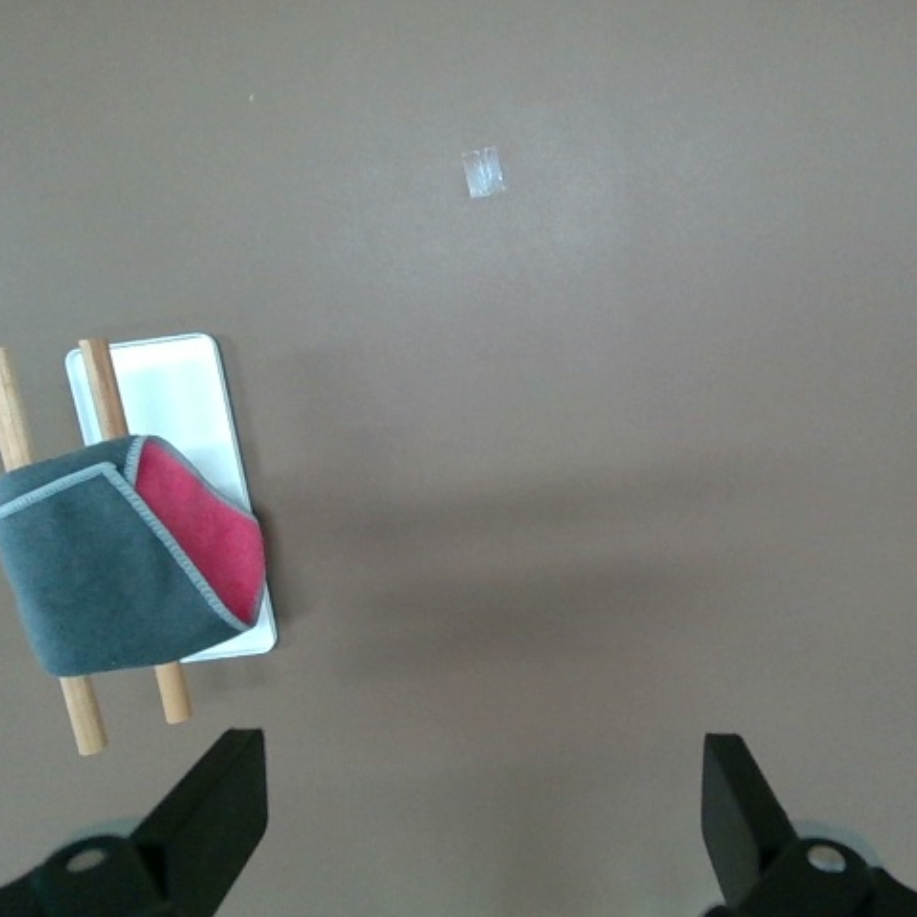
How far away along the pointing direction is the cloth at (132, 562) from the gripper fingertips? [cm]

26.7

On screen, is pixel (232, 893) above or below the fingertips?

below

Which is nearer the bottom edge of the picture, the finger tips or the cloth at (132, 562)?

the finger tips

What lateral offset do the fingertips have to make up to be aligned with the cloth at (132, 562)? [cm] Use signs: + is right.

-22.7

